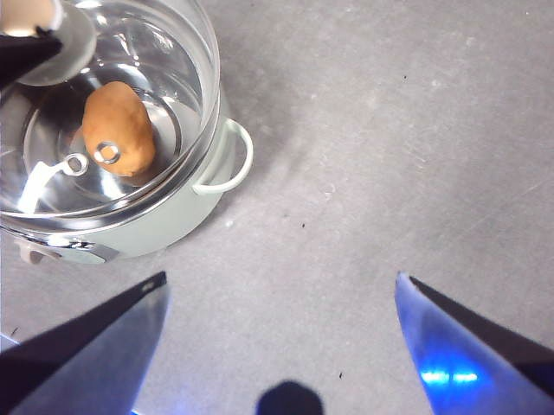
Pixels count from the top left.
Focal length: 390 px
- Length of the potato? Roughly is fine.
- about 0.09 meters
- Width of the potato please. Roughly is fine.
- about 0.06 meters
